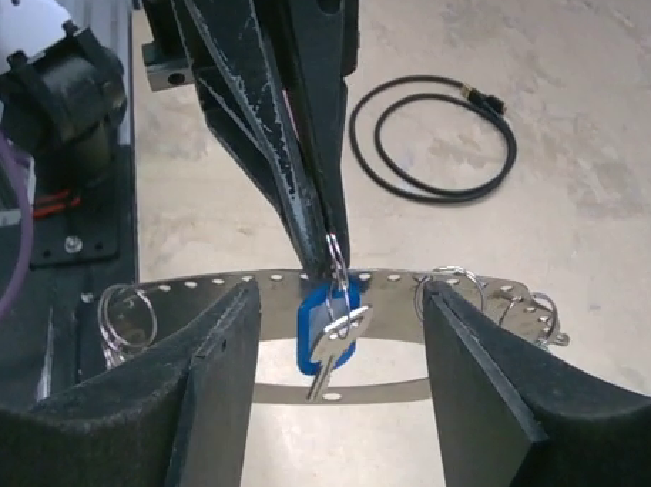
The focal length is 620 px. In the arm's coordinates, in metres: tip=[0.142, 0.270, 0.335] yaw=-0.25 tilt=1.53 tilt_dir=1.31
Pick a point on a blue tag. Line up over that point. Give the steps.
Blue tag: at (311, 312)
Spot straight below the gripper: (328, 366)
Gap right in the picture ~ -0.006 m
Gap up in the picture ~ 0.013 m
Picture right, in the arm's axes = (cos(yaw), sin(yaw)) = (cos(-0.25), sin(-0.25)) = (0.969, -0.247)
Picture up, in the arm's axes = (-sin(yaw), cos(yaw)) = (0.247, 0.969)
Move = gap right * picture right + gap up * picture up = -0.006 * (0.969, -0.247) + 0.013 * (0.247, 0.969) = (-0.003, 0.014) m
New position = tip + move = (0.142, 0.270) + (-0.003, 0.014) = (0.139, 0.284) m
Distance to move = sqrt((-0.003)**2 + 0.014**2) = 0.014 m
Already lined up (within 0.02 m)? 0.014 < 0.02, so yes
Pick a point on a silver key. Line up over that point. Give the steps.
Silver key: at (336, 338)
Spot straight below the gripper: (328, 366)
Gap right in the picture ~ 0.002 m
Gap up in the picture ~ 0.009 m
Picture right, in the arm's axes = (cos(yaw), sin(yaw)) = (cos(-0.25), sin(-0.25)) = (0.969, -0.247)
Picture up, in the arm's axes = (-sin(yaw), cos(yaw)) = (0.247, 0.969)
Move = gap right * picture right + gap up * picture up = 0.002 * (0.969, -0.247) + 0.009 * (0.247, 0.969) = (0.004, 0.008) m
New position = tip + move = (0.142, 0.270) + (0.004, 0.008) = (0.146, 0.278) m
Distance to move = sqrt(0.004**2 + 0.008**2) = 0.009 m
Already lined up (within 0.02 m)? 0.009 < 0.02, so yes
